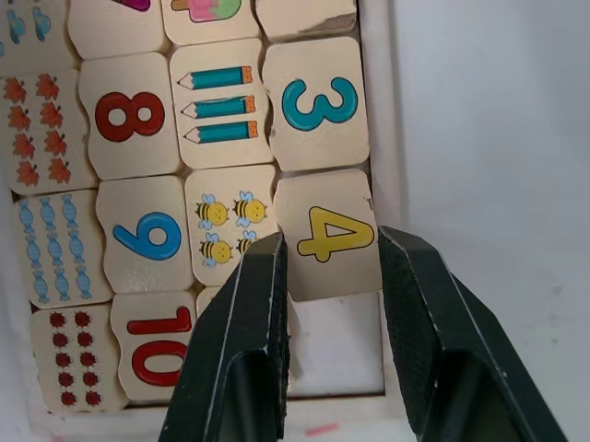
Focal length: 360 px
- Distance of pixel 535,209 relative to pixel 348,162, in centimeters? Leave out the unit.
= 5.9
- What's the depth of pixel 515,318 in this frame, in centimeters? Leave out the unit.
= 11.2
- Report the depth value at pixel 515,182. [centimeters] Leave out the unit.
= 10.7
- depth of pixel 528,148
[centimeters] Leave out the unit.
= 10.6
